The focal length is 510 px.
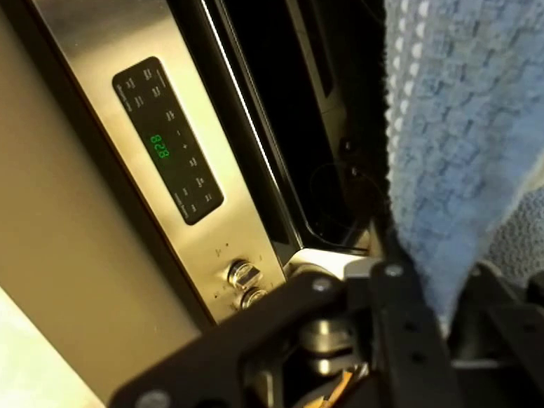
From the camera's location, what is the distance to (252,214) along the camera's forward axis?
85.7cm

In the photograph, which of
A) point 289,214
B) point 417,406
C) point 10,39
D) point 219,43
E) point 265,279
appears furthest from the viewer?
point 289,214

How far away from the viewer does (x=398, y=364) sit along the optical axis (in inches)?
3.36

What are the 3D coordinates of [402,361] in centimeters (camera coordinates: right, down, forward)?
(2.2, 2.7, 8.6)

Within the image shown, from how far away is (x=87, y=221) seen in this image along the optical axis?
758 millimetres

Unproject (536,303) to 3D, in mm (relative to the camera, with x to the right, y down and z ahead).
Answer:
(61, 23, 114)

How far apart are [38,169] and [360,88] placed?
64.7 centimetres

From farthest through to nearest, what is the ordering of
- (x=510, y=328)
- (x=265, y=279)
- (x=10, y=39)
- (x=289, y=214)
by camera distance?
(x=289, y=214) → (x=265, y=279) → (x=10, y=39) → (x=510, y=328)

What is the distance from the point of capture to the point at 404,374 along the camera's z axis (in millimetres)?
82

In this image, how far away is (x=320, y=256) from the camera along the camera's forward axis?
1.051 meters

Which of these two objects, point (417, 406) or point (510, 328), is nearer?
point (417, 406)

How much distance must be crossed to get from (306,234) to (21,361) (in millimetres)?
751

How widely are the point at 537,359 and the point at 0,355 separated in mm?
289

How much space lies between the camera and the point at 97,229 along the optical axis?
771mm

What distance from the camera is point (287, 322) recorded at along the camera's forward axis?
0.348 feet

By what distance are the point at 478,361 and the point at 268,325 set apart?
0.139 feet

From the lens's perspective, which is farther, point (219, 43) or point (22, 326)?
point (219, 43)

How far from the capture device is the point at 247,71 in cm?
85.1

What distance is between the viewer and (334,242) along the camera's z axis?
3.481 ft

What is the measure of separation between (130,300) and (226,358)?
0.768 m

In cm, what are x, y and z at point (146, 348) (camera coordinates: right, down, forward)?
(-20.2, 23.5, 85.6)

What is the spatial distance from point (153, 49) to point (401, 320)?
2.148ft

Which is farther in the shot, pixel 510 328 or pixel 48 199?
pixel 48 199
